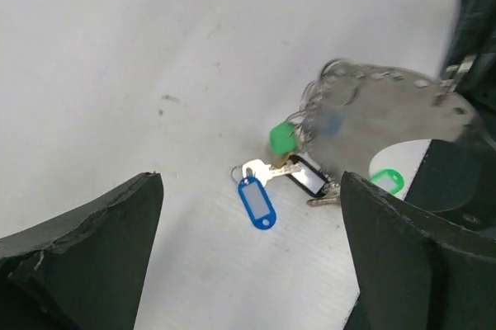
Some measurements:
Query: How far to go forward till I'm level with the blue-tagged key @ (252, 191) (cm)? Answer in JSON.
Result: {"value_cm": 8}
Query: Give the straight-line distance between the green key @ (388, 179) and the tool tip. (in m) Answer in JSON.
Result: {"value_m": 0.22}
